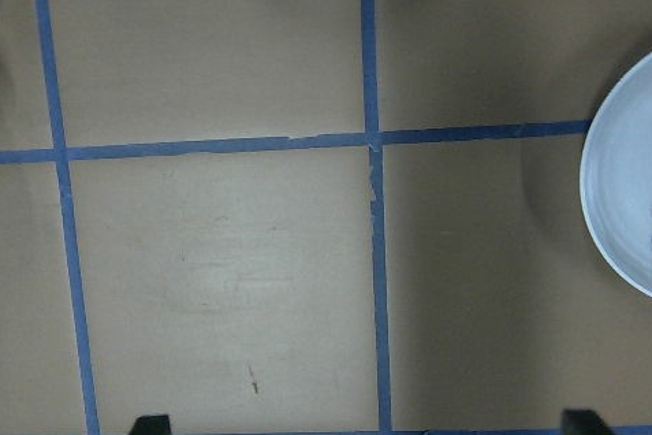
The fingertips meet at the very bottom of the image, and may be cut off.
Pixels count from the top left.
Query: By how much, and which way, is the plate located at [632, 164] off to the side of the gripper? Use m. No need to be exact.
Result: 0.21 m right
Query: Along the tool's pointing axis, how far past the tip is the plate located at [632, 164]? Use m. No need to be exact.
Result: About 0.30 m
